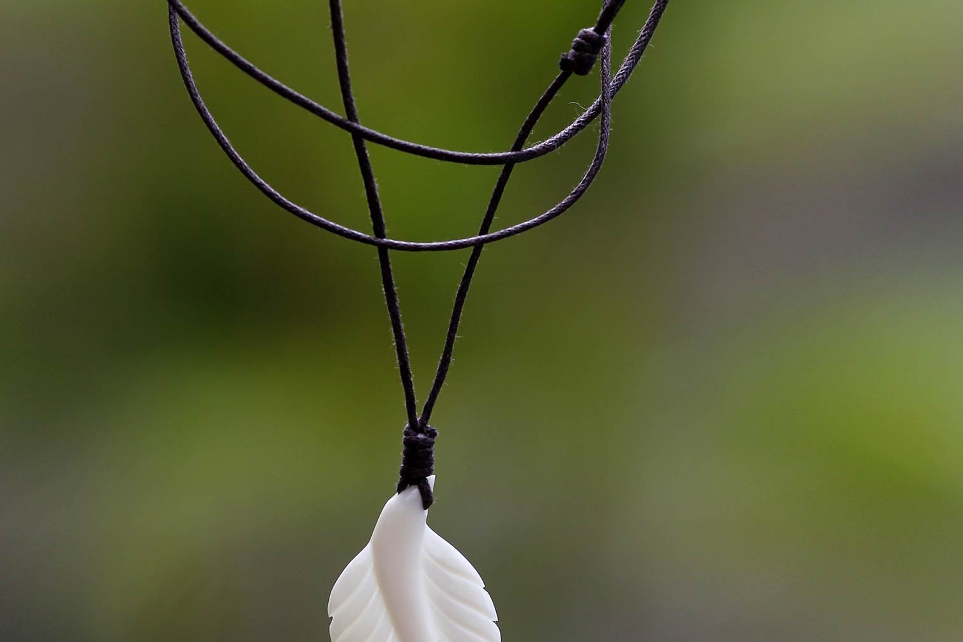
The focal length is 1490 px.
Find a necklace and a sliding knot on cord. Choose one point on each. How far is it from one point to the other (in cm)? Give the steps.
Necklace: at (402, 561), depth ~ 20.0 cm
Sliding knot on cord: at (417, 462), depth ~ 19.9 cm
Offset across the image ~ 1.4 cm
Depth offset = 20.0 - 19.9 = 0.1 cm
Straight-line distance = sqrt(offset across the image**2 + depth offset**2) = sqrt(1.4**2 + 0.1**2) = 1.4 cm
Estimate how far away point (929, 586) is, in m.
0.275
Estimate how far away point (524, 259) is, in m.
0.273
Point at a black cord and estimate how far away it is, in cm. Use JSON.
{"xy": [349, 121], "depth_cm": 17.9}
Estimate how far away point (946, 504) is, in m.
0.270
